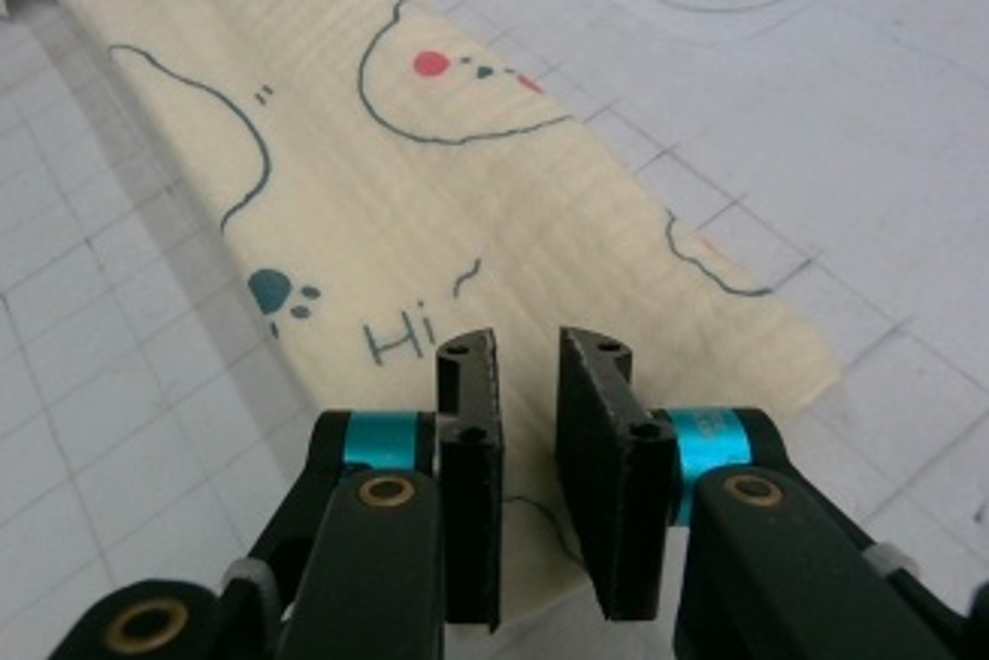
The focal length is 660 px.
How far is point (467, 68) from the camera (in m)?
0.162
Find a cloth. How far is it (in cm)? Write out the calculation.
Position in the image: (430, 216)
Opposite edges: (277, 343), (552, 98)
Size in the image = sqrt((552 - 277)**2 + (343 - 98)**2) = 368 px
True size ~ 8.4 cm
Distance from the camera = focal length * true size / size in the image = 660 * 8.4 / 368 = 15.1 cm
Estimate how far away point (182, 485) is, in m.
0.128
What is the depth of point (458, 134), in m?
0.148
